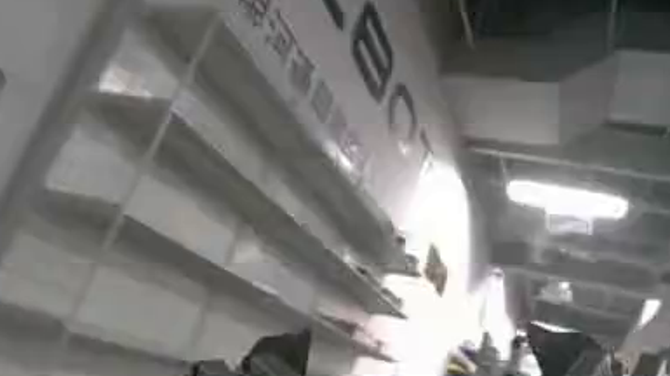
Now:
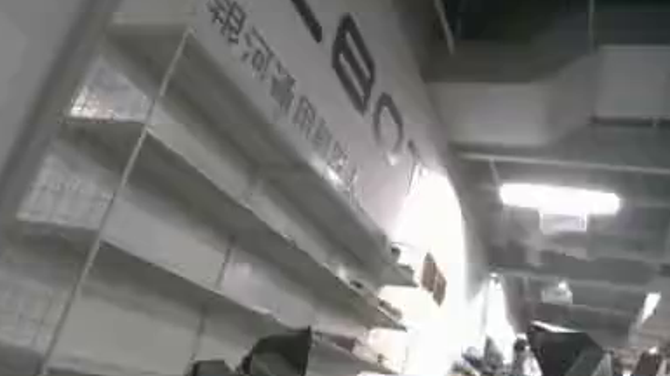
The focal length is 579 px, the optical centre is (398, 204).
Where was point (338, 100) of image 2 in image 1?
[355, 87]
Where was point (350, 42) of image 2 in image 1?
[371, 30]
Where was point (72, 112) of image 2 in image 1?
[100, 86]
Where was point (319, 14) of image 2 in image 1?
[342, 1]
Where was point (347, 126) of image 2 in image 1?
[362, 113]
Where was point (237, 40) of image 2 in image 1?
[261, 24]
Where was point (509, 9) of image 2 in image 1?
[530, 7]
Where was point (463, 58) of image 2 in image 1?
[481, 53]
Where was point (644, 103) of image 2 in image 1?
[659, 110]
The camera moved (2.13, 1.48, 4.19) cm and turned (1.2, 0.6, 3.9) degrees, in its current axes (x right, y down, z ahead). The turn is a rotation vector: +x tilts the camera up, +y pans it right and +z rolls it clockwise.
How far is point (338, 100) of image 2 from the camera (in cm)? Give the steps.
Match in image 1: (355, 87)
Lens distortion: small
Without the rotation = (355, 87) rotated by (-1.2, -0.6, -3.9) degrees = (342, 103)
Shift in x = 342 - 338 = 4 px, too small to triangulate
Depth ≈ 349.4 cm
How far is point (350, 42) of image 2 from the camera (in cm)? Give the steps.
Match in image 1: (371, 30)
Lens distortion: small
Without the rotation = (371, 30) rotated by (-1.2, -0.6, -3.9) degrees = (354, 45)
Shift in x = 354 - 350 = 4 px, too small to triangulate
Depth ≈ 359.1 cm
